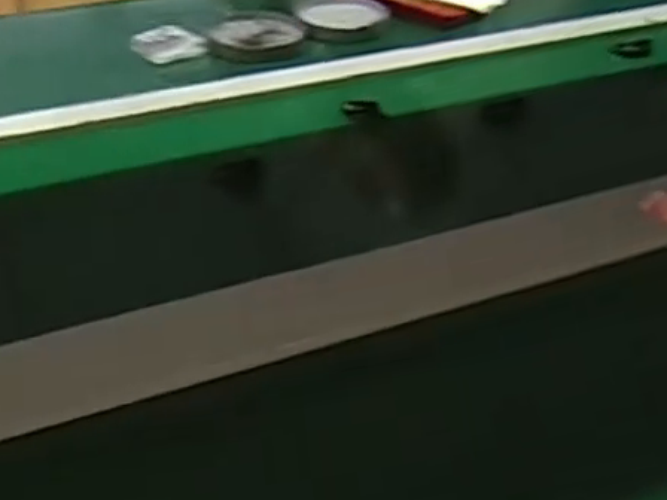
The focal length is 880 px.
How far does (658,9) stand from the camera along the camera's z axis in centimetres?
120.9

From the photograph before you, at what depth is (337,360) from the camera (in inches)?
27.48

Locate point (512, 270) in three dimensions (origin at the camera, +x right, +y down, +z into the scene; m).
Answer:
(0.145, 0.016, 0.714)

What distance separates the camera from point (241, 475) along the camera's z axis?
0.693 m

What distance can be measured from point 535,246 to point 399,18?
1.556ft

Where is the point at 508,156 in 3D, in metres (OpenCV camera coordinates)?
(0.238, -0.127, 1.201)

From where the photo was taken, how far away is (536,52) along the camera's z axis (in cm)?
114.9

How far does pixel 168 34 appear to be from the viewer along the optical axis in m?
1.064

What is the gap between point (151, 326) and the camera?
0.697m

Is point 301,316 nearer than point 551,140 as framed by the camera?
Yes

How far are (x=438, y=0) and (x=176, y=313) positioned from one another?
0.658 meters

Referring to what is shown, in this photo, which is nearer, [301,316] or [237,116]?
[301,316]

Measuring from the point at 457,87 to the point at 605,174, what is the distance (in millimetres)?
225

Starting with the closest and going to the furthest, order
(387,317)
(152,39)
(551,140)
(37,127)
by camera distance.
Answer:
(387,317)
(37,127)
(152,39)
(551,140)

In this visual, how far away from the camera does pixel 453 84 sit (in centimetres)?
118.5

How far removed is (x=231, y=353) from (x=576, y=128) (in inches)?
24.35

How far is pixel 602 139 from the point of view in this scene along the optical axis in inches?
43.37

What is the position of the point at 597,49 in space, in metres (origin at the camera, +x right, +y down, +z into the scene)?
(0.332, -0.252, 1.114)

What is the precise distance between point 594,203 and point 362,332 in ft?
0.764

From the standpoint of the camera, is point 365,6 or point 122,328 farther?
point 365,6

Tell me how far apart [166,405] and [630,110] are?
678 millimetres

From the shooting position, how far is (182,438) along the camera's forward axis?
692 mm

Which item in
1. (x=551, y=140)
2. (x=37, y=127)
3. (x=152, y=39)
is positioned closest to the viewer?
(x=37, y=127)
